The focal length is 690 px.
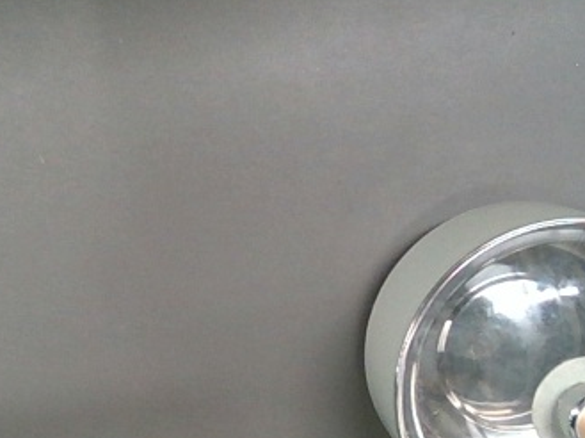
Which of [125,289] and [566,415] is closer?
[566,415]

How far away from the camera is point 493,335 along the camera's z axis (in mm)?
572

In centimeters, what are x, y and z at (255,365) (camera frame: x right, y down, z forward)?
(-3.4, 13.0, 60.1)

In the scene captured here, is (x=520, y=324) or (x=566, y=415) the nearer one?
(x=566, y=415)

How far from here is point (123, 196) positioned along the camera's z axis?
1.907ft

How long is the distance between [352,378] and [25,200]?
12.77 inches

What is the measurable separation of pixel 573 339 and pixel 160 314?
0.345m

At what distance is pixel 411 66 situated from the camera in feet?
1.944

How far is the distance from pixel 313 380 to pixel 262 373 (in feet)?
0.153

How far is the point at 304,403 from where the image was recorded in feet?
1.993

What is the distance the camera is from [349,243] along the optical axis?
1.967ft

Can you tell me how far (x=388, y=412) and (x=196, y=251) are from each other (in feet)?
0.682

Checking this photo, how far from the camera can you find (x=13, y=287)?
0.579m

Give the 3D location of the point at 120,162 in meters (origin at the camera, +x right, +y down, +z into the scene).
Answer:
(-0.146, -0.047, 0.579)

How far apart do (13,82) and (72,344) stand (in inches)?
8.93

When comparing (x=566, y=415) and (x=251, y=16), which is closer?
(x=566, y=415)

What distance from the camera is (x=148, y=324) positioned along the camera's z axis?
0.591 meters

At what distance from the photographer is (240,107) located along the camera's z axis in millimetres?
584

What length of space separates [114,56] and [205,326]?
239 mm

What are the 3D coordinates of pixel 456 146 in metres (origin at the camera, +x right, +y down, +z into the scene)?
(0.136, -0.059, 0.600)

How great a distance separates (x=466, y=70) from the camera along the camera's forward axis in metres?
0.596
